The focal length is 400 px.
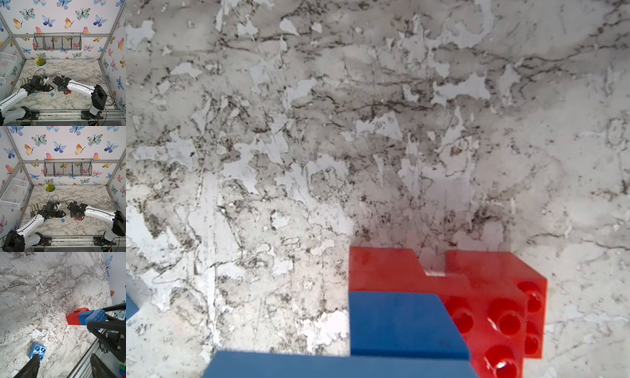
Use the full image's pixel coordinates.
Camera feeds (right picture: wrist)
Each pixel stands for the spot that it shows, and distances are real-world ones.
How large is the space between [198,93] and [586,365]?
0.228 m

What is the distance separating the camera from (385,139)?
0.193 m

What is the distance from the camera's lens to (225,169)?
0.621ft

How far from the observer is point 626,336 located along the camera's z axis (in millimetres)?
214

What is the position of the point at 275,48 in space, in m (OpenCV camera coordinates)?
(-0.049, -0.061, 0.184)

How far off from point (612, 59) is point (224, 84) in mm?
179

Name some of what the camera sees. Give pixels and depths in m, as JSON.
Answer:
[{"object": "blue neck brick", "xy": [400, 324], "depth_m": 0.114}]

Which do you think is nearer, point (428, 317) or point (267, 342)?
point (428, 317)

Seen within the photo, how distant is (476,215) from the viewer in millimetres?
201

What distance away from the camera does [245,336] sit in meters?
0.201

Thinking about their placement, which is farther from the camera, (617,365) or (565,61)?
(617,365)

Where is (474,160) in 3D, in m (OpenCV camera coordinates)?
(0.044, -0.012, 0.198)

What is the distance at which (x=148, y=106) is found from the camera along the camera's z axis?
182 millimetres

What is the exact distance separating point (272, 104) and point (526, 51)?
0.392ft

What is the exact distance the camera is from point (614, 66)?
0.647 ft

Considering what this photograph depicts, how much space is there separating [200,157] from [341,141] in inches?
2.73

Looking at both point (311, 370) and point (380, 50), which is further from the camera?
point (380, 50)

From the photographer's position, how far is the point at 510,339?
0.468ft
